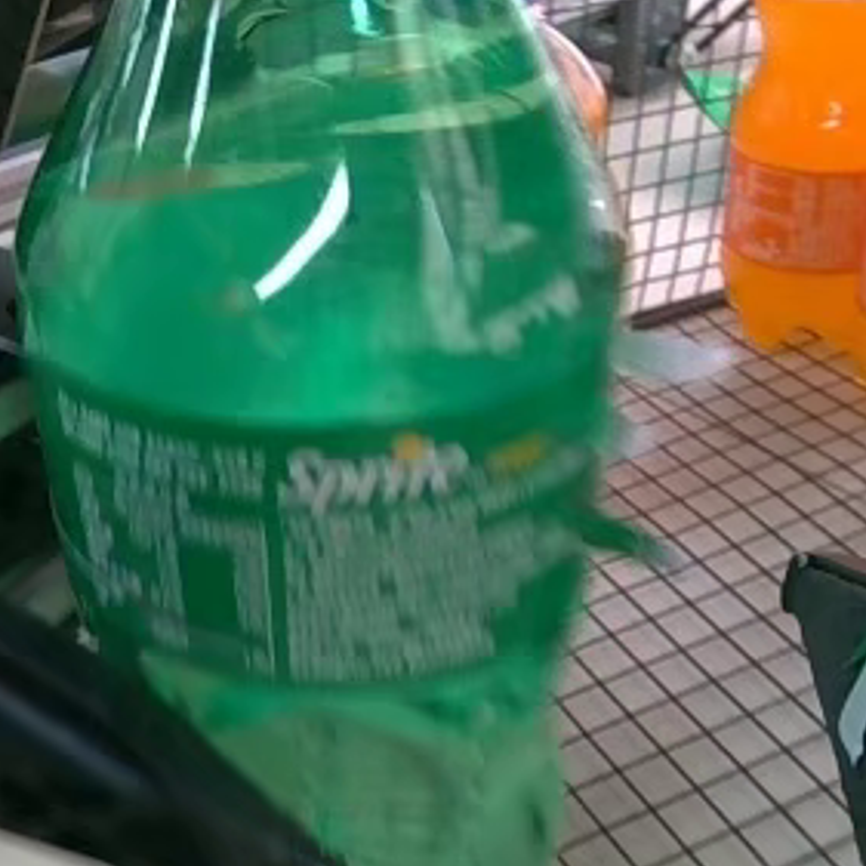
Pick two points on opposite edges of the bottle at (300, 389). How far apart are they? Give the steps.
Real span: about 6.2 cm
Edges: (41, 432), (615, 337)
Span in pixels = sqrt((615 - 41)^2 + (432 - 337)^2) = 582 px
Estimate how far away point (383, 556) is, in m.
0.119
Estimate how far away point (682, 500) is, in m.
0.352
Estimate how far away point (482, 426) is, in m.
0.116
